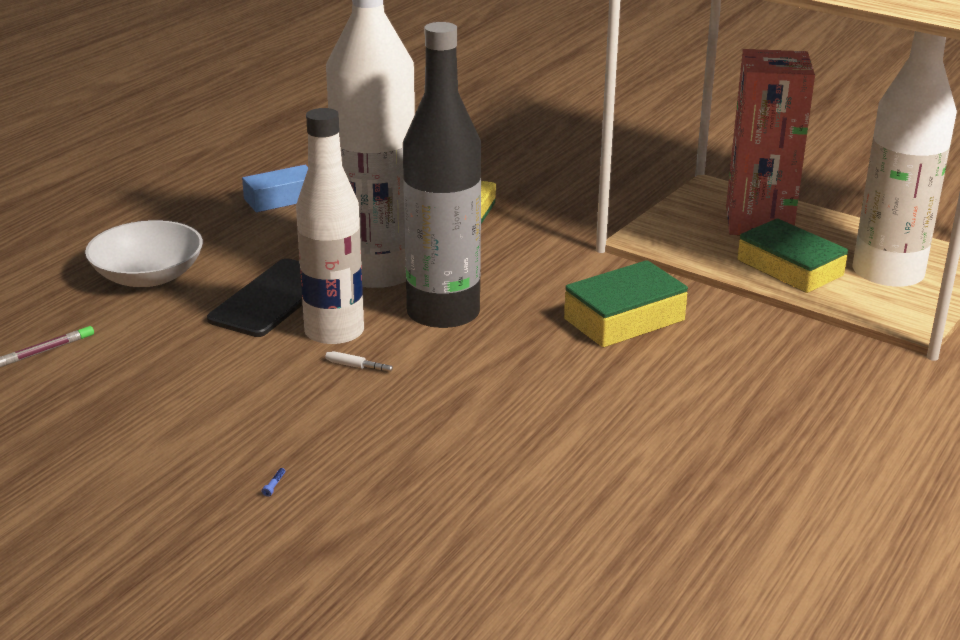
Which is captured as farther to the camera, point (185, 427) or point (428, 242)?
point (428, 242)

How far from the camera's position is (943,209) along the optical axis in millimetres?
1636

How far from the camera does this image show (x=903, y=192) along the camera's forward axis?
1400 millimetres

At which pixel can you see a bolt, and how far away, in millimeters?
[272, 483], 1158 millimeters

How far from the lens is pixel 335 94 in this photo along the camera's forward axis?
4.494ft

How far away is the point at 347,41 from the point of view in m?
1.352

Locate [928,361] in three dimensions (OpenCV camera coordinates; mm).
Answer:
(437, 40, 1344)

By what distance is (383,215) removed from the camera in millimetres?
1423

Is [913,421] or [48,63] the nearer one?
[913,421]

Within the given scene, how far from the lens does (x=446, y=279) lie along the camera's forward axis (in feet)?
4.479

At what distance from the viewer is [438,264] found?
53.41 inches

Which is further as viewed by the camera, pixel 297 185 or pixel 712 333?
pixel 297 185

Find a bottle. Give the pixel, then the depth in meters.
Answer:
(442,194), 1.318 meters

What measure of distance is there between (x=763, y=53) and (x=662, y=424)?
48.6 cm

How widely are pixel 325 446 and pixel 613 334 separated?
319 millimetres

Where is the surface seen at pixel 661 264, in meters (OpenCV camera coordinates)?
(0.197, -0.060, 1.498)

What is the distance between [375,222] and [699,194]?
0.434 m

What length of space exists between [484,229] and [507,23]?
0.737 meters

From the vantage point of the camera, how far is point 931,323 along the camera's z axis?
1388 millimetres
